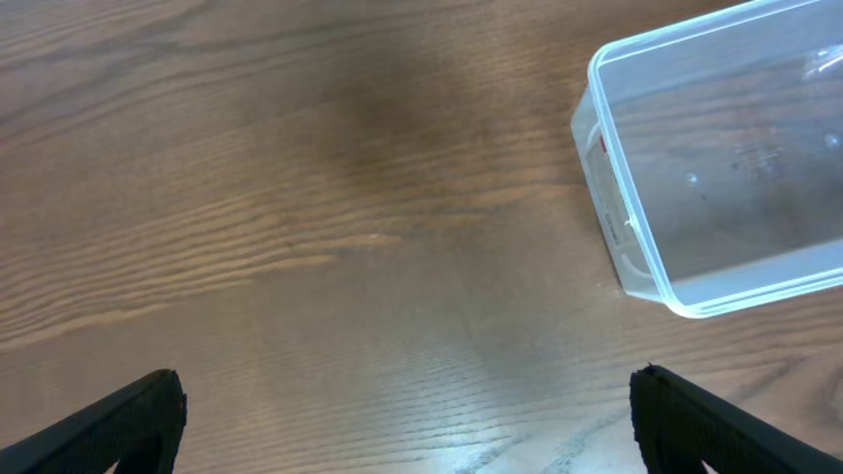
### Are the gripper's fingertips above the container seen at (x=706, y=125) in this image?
no

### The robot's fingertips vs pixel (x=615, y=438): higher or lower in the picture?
higher

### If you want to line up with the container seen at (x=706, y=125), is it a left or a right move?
right

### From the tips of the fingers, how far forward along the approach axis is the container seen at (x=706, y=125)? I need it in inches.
around 11.9in

